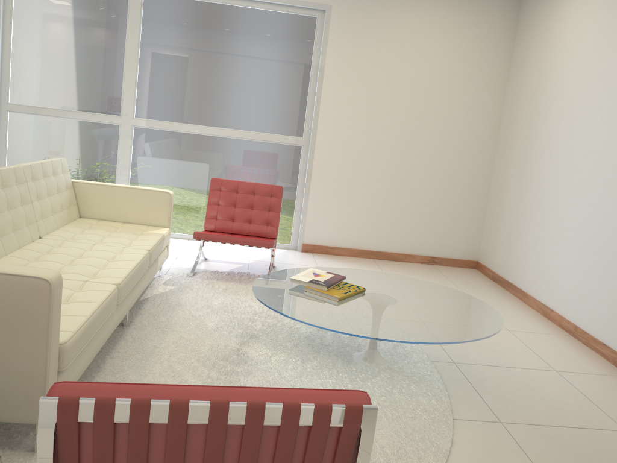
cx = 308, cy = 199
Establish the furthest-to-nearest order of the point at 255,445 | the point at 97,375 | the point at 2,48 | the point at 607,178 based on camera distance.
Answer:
the point at 2,48
the point at 607,178
the point at 97,375
the point at 255,445

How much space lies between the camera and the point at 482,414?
9.31ft

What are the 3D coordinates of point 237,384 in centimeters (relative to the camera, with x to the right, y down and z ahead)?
(-38, 98, 283)

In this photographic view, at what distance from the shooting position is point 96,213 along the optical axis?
436 centimetres

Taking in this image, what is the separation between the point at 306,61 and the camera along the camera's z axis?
229 inches

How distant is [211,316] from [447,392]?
1656mm

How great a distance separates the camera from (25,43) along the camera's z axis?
18.2 feet

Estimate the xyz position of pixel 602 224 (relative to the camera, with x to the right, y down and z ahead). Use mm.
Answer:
(2239, 187, 4066)

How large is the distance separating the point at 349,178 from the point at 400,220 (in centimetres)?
77

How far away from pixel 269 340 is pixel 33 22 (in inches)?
170

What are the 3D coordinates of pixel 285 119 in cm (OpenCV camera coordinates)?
(-25, -89, 588)

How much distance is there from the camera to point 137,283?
3.41 meters

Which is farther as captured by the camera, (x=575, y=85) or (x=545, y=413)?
(x=575, y=85)

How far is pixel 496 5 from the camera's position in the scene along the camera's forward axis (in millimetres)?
5818

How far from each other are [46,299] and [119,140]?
408cm

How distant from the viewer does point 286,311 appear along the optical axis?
287 cm

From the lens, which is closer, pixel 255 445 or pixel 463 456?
pixel 255 445

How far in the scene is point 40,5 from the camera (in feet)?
18.1

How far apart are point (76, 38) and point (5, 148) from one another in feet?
4.57

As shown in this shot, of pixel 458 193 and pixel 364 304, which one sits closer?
pixel 364 304

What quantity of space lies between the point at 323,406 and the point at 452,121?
17.2ft

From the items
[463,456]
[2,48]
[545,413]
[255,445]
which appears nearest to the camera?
[255,445]

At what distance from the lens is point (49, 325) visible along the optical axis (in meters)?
1.98
